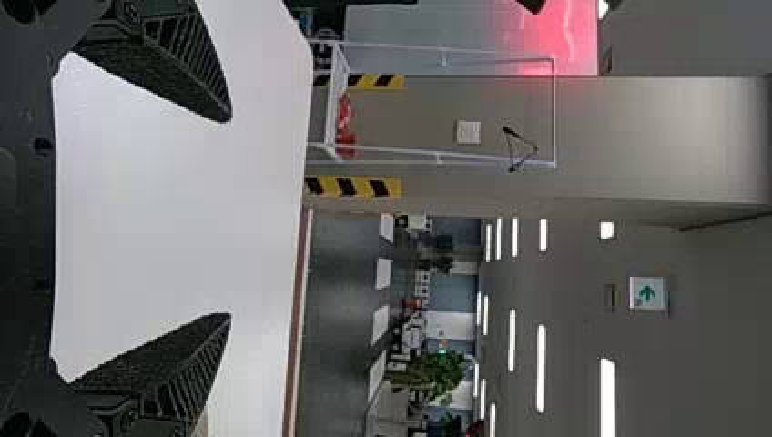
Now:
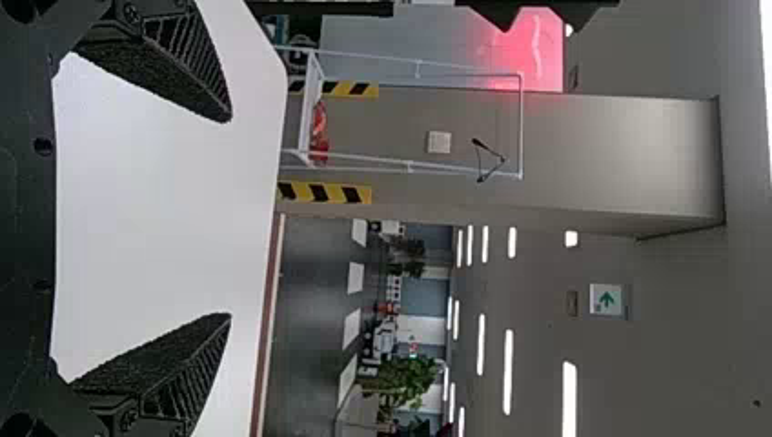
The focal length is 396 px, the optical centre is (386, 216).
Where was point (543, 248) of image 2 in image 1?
[577, 240]
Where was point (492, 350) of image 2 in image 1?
[524, 346]
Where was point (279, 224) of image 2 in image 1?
[307, 220]
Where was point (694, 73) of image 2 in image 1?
[746, 48]
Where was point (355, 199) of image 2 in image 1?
[384, 192]
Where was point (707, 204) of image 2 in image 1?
[758, 190]
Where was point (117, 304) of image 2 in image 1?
[139, 294]
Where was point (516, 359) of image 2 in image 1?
[549, 355]
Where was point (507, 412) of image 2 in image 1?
[540, 410]
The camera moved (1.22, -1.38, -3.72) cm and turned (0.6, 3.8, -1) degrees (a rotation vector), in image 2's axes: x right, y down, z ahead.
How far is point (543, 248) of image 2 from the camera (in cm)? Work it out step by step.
Same point in image 1: (577, 240)
Lens distortion: small
With the camera's turn undone = (577, 240) rotated by (-0.6, -3.8, 1) degrees = (545, 246)
Shift in x = 545 - 543 = 2 px, too small to triangulate
Estimated depth ≈ 495.8 cm
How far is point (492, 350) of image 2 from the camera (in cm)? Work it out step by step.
Same point in image 1: (524, 346)
Lens distortion: small
With the camera's turn undone = (524, 346) rotated by (-0.6, -3.8, 1) degrees = (493, 350)
Shift in x = 493 - 492 = 1 px, too small to triangulate
Estimated depth ≈ 725.3 cm
